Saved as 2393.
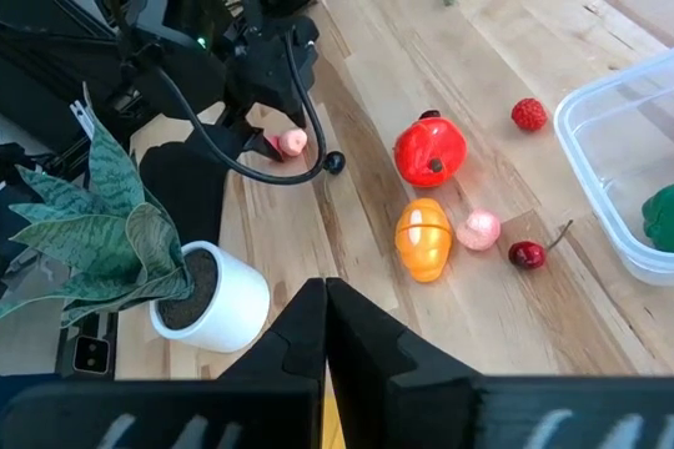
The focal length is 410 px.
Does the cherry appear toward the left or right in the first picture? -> Right.
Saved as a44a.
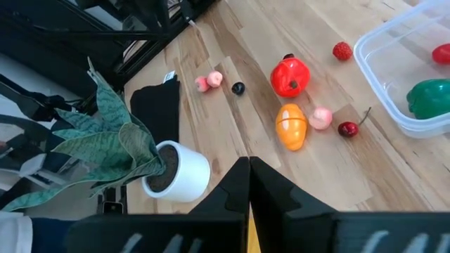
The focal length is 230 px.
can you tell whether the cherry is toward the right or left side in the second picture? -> Right.
